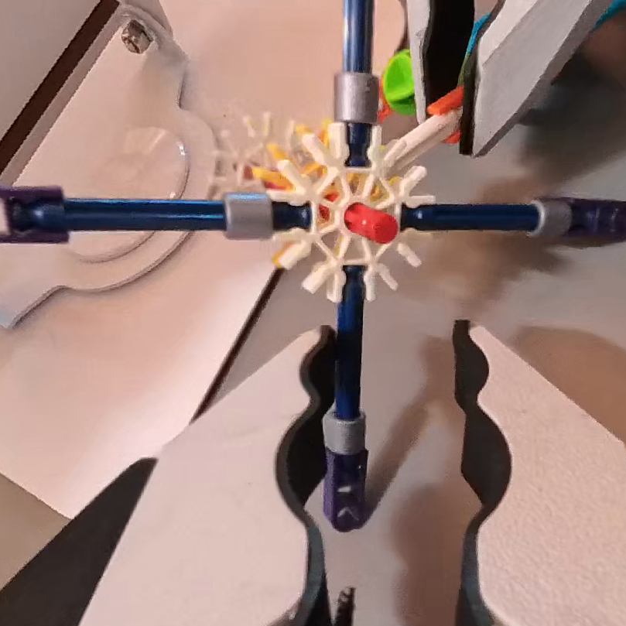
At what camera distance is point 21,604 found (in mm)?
72

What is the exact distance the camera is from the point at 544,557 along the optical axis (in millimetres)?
70

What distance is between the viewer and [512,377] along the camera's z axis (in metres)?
0.11

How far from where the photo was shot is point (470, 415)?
10.0 cm

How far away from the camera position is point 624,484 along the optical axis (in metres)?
0.08

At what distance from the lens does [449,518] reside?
0.15m

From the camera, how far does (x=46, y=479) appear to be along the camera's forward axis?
8.66 inches
